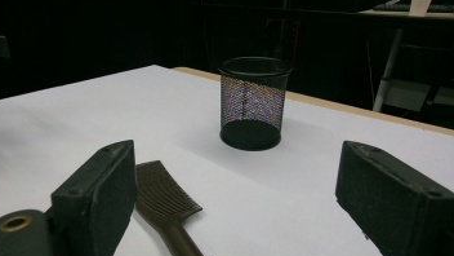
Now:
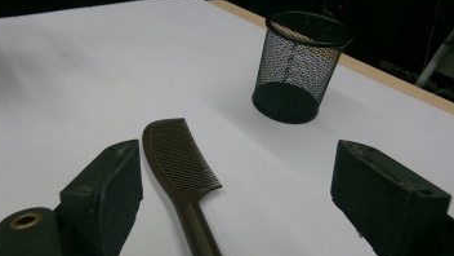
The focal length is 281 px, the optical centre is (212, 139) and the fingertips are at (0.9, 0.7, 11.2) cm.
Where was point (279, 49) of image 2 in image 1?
[234, 91]
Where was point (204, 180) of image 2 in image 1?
[185, 206]
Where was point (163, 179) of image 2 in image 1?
[145, 211]
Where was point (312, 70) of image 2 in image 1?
[266, 105]
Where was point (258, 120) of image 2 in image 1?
[228, 152]
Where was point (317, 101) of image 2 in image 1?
[278, 129]
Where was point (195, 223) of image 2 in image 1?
[181, 241]
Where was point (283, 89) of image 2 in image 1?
[245, 124]
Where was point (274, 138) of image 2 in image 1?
[245, 165]
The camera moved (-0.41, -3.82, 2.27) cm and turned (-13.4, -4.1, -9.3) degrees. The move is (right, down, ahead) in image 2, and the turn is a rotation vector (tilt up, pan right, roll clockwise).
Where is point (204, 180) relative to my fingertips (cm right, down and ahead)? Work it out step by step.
Match in image 1: (185, 206)
Lens distortion: small
With the camera's turn undone = (185, 206) rotated by (13.4, 4.1, 9.3) degrees = (201, 136)
Parallax in y = 136 - 180 = -44 px
Pixels from centre = 136 - 139 = -3 px
Depth = (focal length * move down - pixels from centre * move ahead) / parallax = (281 * (-3.82) - (-3) * 2.27) / (-44) = (-1073.42 - (-6.81)) / (-44) = -1066.61 / (-44) = 24.2 cm
Right of the camera = (x - centre x) * depth / focal length = (204 - 212) * 24.2 / 281 = -0.7 cm
Down from the camera = (y - centre y) * depth / focal length = (180 - 139) * 24.2 / 281 = 3.5 cm
Offset = (right, down, depth) - fingertips = (-0.7, 3.5, 24.2) - (0.9, 0.7, 11.2) = (-1.6, 2.8, 13.0) cm
Between the fingers? no
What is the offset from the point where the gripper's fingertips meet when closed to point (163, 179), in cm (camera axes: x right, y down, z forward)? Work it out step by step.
Match in image 1: (145, 211)
Lens distortion: small
With the camera's turn undone = (145, 211) rotated by (13.4, 4.1, 9.3) degrees = (162, 134)
Parallax in y = 134 - 179 = -45 px
Pixels from centre = 134 - 139 = -5 px
Depth = (focal length * move down - pixels from centre * move ahead) / parallax = (281 * (-3.82) - (-5) * 2.27) / (-45) = (-1073.42 - (-11.35)) / (-45) = -1062.07 / (-45) = 23.6 cm
Right of the camera = (x - centre x) * depth / focal length = (163 - 212) * 23.6 / 281 = -4.1 cm
Down from the camera = (y - centre y) * depth / focal length = (179 - 139) * 23.6 / 281 = 3.4 cm
Offset = (right, down, depth) - fingertips = (-4.1, 3.4, 23.6) - (0.9, 0.7, 11.2) = (-5.0, 2.7, 12.4) cm
Between the fingers? no
